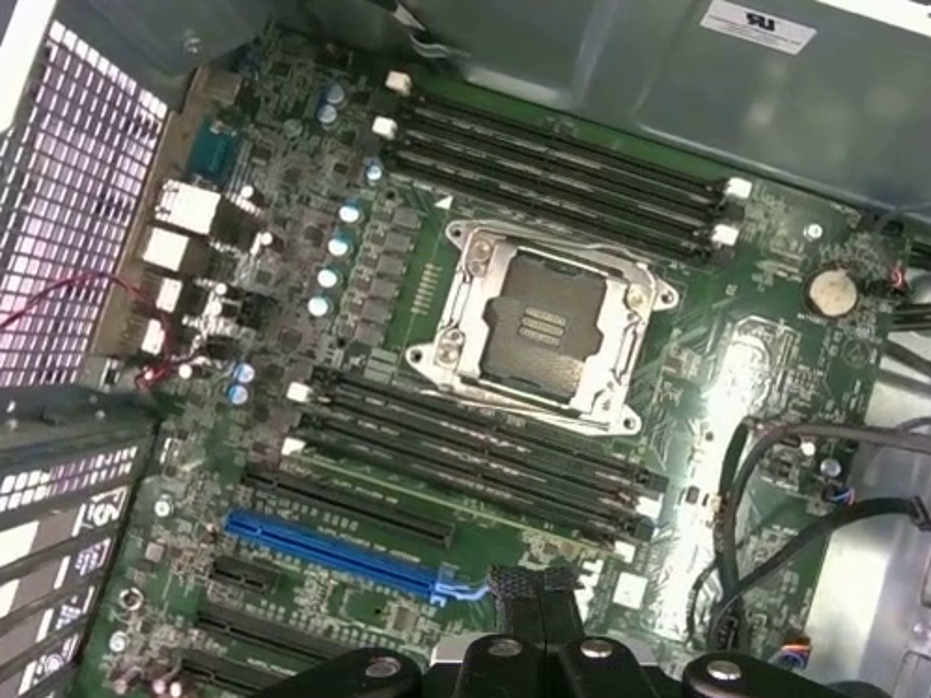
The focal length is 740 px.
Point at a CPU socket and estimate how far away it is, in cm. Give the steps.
Pixel: (540, 338)
Endpoints: (447, 300), (638, 350)
Size in the image = √((638 - 447)² + (350 - 300)²) = 197 px
Real size ≈ 8.4 cm
Distance = focal length · real size / size in the image = 740 · 8.4 / 197 = 31.6 cm
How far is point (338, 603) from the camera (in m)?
0.31
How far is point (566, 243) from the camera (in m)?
0.32
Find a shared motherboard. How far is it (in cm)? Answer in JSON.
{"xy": [472, 329], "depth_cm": 30.9}
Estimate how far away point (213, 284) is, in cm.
31.6
